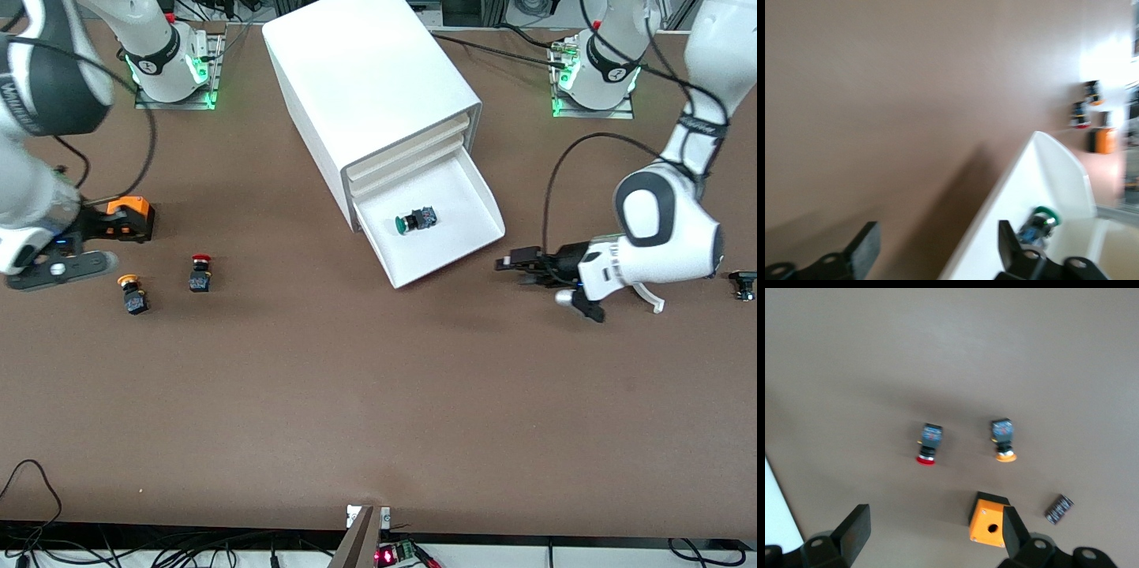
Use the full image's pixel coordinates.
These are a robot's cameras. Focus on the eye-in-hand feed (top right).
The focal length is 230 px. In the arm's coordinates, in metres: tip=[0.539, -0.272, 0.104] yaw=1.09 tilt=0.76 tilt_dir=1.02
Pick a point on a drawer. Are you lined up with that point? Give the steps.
Drawer: pixel (1057, 175)
Spot straight below the gripper: (871, 189)
Offset right in the picture ≈ 0.287 m
Offset up in the picture ≈ -0.026 m (measured parallel to the ground, though from here the point appears above the landing spot)
Picture right, in the arm's axes = (cos(yaw), sin(yaw)) = (cos(1.09), sin(1.09)) = (0.462, 0.887)
Picture up, in the arm's axes = (-sin(yaw), cos(yaw)) = (-0.887, 0.462)
Move = offset right * picture right + offset up * picture up = 0.287 * (0.462, 0.887) + (-0.026) * (-0.887, 0.462) = (0.156, 0.243) m
Goal = tip + move = (0.539, -0.272) + (0.156, 0.243) = (0.695, -0.029) m
Distance to move = sqrt(0.156^2 + 0.243^2) = 0.289 m
Lined up (within 0.02 m)? 0.289 >= 0.02, so no
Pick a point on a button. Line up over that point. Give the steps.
Button: pixel (1040, 224)
Spot straight below the gripper: (871, 189)
Offset right in the picture ≈ 0.221 m
Offset up in the picture ≈ -0.091 m
Picture right, in the arm's axes = (cos(yaw), sin(yaw)) = (cos(1.09), sin(1.09)) = (0.462, 0.887)
Picture up, in the arm's axes = (-sin(yaw), cos(yaw)) = (-0.887, 0.462)
Move = offset right * picture right + offset up * picture up = 0.221 * (0.462, 0.887) + (-0.091) * (-0.887, 0.462) = (0.183, 0.154) m
Goal = tip + move = (0.539, -0.272) + (0.183, 0.154) = (0.722, -0.118) m
Distance to move = sqrt(0.183^2 + 0.154^2) = 0.239 m
Lined up before the move (within 0.02 m)? 0.239 >= 0.02, so no
